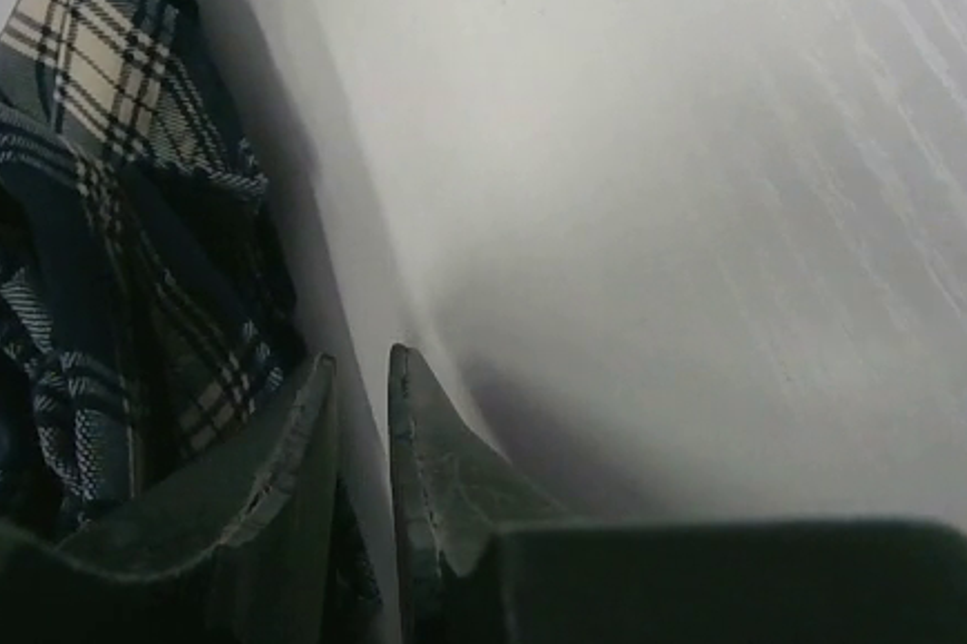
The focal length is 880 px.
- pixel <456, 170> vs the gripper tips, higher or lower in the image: Higher.
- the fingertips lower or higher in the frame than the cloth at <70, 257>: Lower.
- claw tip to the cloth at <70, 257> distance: 7 cm.
